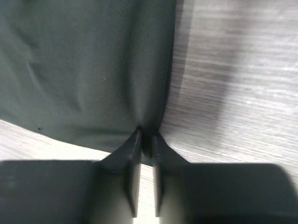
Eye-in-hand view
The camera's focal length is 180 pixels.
- Would you say the surface at 128,117 sits under 10 in away from the camera? Yes or no?
- yes
- how far is it the surface at 128,117 to the cloth at pixel 89,65
- about 1.9 in
- Camera-to-cloth at pixel 89,65 range?
- about 5.4 in
